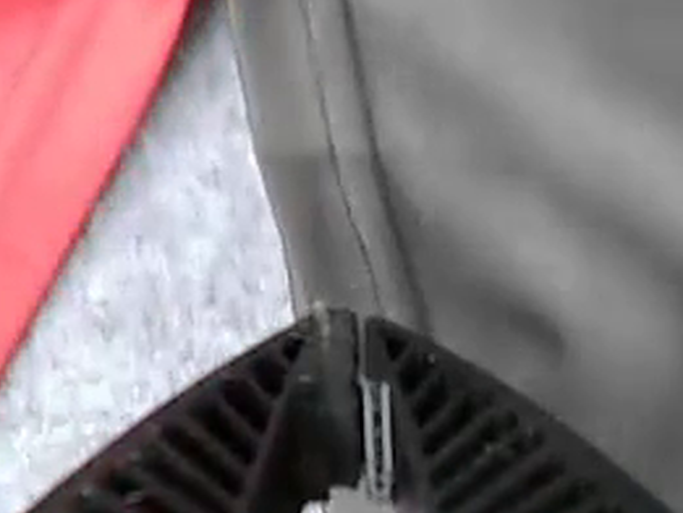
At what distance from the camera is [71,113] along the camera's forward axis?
0.575 feet

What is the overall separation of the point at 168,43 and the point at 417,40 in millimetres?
36

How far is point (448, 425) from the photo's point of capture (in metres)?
0.110

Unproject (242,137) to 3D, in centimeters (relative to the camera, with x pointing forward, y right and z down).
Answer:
(18.7, -1.6, -1.9)

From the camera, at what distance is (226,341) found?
0.661 ft

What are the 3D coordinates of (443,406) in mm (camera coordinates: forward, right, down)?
(113, 10, 14)

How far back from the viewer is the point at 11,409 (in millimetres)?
209

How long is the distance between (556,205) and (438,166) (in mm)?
19

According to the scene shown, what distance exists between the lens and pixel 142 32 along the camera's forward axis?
0.167m

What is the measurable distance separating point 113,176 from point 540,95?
2.69 inches

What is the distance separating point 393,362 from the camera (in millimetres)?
118

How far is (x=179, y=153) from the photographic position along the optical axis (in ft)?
0.618

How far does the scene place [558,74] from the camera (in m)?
0.174

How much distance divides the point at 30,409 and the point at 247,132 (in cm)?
6.3

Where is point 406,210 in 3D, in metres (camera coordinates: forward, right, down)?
(0.186, 0.010, -0.007)

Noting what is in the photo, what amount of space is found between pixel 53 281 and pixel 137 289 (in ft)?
0.044

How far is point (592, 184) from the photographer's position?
181mm

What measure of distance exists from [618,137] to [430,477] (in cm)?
9.0
